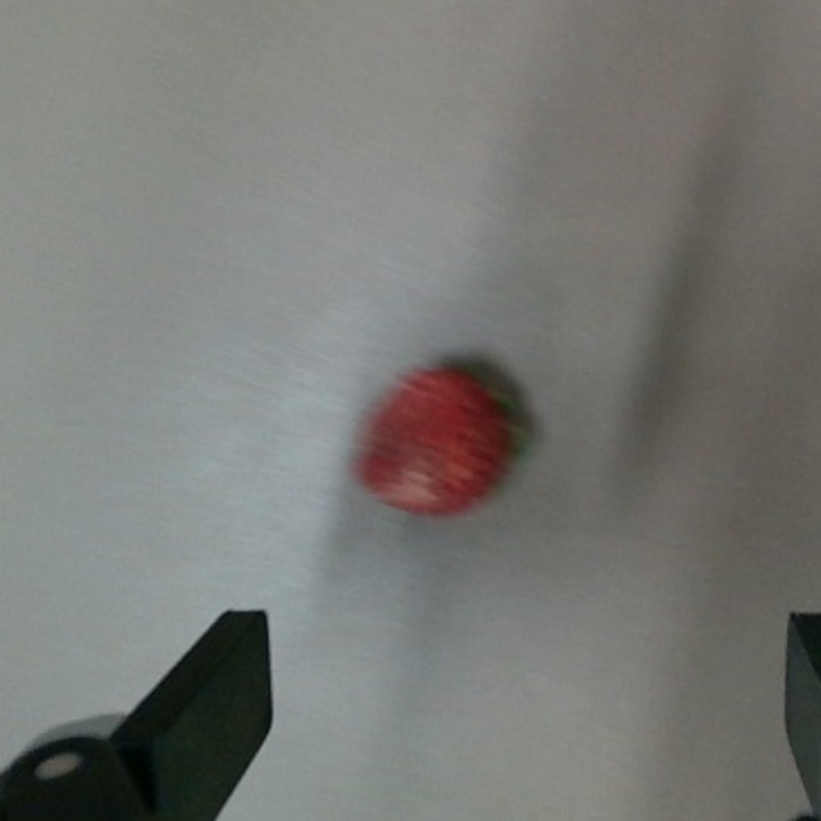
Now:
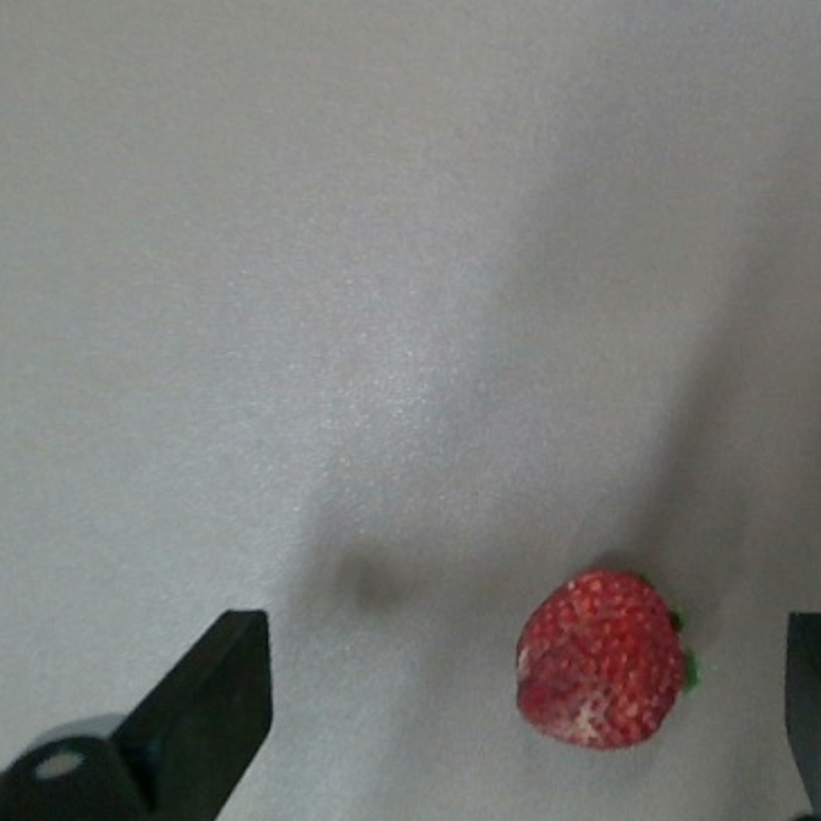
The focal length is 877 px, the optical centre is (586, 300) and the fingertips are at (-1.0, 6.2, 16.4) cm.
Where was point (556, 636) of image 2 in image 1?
[386, 422]
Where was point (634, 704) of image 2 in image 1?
[463, 469]
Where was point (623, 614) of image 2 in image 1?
[448, 401]
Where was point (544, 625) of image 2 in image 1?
[375, 415]
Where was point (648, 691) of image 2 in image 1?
[473, 457]
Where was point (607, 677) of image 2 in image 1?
[434, 448]
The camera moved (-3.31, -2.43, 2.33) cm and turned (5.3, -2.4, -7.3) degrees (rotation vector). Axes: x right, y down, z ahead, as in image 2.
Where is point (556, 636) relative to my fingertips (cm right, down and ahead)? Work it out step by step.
In image 1: (386, 422)
Lens distortion: small
Without the rotation = (386, 422) rotated by (-5.3, 2.4, 7.3) degrees = (402, 480)
Parallax in y = 480 - 636 = -156 px
Pixels from centre = 480 - 300 = 180 px
Depth = (focal length * move down - pixels from centre * move ahead) / parallax = (877 * (-2.43) - 180 * 2.33) / (-156) = (-2131.11 - 419.4) / (-156) = -2550.51 / (-156) = 16.3 cm
Right of the camera = (x - centre x) * depth / focal length = (556 - 586) * 16.3 / 877 = -0.6 cm
Down from the camera = (y - centre y) * depth / focal length = (636 - 300) * 16.3 / 877 = 6.2 cm
From the fingertips = (right, down, depth) - fingertips = (-0.6, 6.2, 16.3) - (-1.0, 6.2, 16.4) = (0.4, 0.0, -0.1) cm
Between the fingers? yes
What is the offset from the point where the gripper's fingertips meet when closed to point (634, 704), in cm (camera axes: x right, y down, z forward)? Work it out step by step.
In image 1: (463, 469)
Lens distortion: small
Without the rotation = (463, 469) rotated by (-5.3, 2.4, 7.3) degrees = (472, 538)
Parallax in y = 538 - 704 = -166 px
Pixels from centre = 538 - 300 = 238 px
Depth = (focal length * move down - pixels from centre * move ahead) / parallax = (877 * (-2.43) - 238 * 2.33) / (-166) = (-2131.11 - 554.54) / (-166) = -2685.65 / (-166) = 16.2 cm
Right of the camera = (x - centre x) * depth / focal length = (634 - 586) * 16.2 / 877 = 0.9 cm
Down from the camera = (y - centre y) * depth / focal length = (704 - 300) * 16.2 / 877 = 7.5 cm
From the fingertips = (right, down, depth) - fingertips = (0.9, 7.5, 16.2) - (-1.0, 6.2, 16.4) = (1.9, 1.3, -0.2) cm
Between the fingers? maybe
